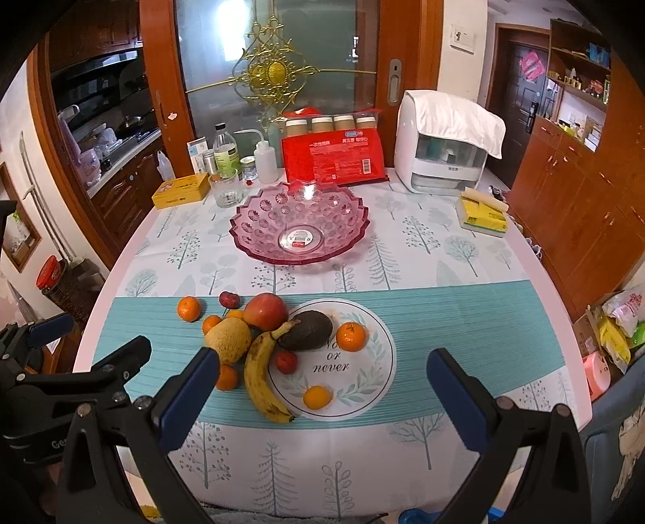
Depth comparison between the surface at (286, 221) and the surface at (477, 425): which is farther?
The surface at (286, 221)
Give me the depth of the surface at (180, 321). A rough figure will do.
40 cm
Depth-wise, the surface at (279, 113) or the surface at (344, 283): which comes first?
The surface at (344, 283)
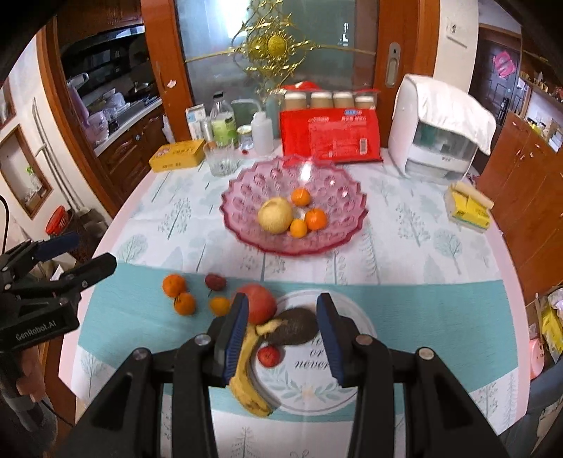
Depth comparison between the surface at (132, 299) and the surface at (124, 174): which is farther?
The surface at (124, 174)
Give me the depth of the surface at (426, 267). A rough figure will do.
36 cm
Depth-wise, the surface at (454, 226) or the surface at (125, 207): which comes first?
The surface at (454, 226)
